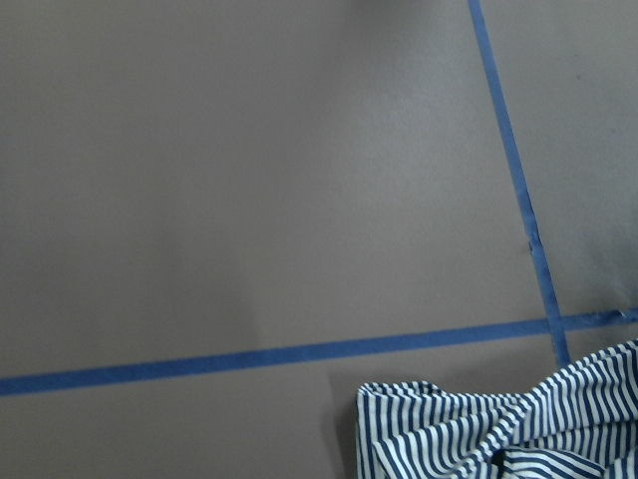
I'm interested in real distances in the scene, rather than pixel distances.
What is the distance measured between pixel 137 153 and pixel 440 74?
0.216 meters

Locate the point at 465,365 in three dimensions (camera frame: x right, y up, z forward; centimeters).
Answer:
(8.9, -7.5, 28.3)

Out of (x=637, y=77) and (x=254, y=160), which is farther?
(x=637, y=77)

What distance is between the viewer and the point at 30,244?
26.6cm

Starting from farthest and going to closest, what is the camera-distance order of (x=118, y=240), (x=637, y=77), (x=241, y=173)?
(x=637, y=77), (x=241, y=173), (x=118, y=240)

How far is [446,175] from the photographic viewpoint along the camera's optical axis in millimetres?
315

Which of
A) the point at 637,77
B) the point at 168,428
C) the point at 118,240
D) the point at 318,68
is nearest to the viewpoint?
the point at 168,428

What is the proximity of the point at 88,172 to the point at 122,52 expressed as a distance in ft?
0.286

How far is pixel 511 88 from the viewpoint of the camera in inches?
13.43

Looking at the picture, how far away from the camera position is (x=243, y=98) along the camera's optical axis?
0.309 m

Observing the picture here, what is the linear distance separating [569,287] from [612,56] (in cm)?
19.7

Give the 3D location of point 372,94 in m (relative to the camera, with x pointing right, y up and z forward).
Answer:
(0.037, 0.103, 0.323)

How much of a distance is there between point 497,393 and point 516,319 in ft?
0.158

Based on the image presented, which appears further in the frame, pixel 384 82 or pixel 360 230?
pixel 384 82

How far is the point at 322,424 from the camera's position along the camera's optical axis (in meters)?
0.262

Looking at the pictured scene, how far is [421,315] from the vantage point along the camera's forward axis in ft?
0.942

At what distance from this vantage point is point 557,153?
333 mm

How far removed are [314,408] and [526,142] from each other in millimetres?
234

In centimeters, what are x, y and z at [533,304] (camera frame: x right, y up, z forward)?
(13.9, -4.1, 30.0)

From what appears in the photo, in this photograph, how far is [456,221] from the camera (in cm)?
30.7

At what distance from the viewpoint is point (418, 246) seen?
299mm

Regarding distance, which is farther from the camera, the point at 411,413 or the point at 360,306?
the point at 360,306

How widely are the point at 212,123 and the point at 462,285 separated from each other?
191 mm
